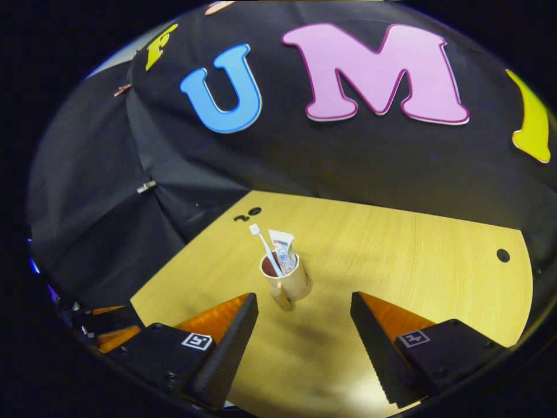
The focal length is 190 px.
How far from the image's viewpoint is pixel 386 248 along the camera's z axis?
39.4 centimetres

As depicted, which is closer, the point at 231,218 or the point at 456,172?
the point at 456,172

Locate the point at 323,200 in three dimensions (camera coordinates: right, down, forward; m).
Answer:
(0.155, -0.034, 0.635)

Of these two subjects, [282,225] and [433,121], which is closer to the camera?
[433,121]

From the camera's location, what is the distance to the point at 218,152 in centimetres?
63.0

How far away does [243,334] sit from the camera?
0.312ft

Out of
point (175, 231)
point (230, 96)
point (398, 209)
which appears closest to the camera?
point (230, 96)

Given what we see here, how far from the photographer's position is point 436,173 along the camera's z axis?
0.31m

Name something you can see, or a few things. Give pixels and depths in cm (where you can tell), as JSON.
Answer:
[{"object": "yellow wooden table", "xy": [423, 255], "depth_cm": 33.1}, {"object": "beige cup", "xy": [289, 283], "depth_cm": 31.2}, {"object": "white toothbrush", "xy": [263, 242]}]

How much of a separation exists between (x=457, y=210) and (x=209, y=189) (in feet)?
3.06

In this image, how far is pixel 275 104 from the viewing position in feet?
1.27

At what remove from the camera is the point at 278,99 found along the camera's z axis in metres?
0.37

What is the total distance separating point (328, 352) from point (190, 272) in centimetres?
45.2

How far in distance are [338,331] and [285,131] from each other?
520 millimetres

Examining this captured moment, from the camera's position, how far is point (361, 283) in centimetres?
33.8

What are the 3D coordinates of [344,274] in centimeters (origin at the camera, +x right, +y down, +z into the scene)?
(14.4, 16.5, 37.3)

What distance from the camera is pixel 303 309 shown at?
327 mm
